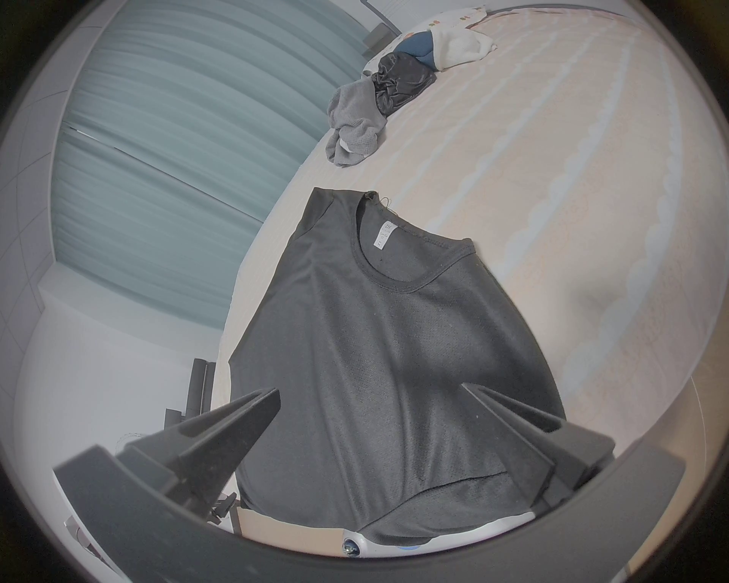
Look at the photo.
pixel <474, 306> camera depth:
11.9 cm
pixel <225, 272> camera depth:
174.4 cm
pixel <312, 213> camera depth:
38.6 cm
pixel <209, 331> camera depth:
211.2 cm
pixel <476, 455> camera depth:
8.2 cm
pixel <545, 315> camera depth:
8.8 cm
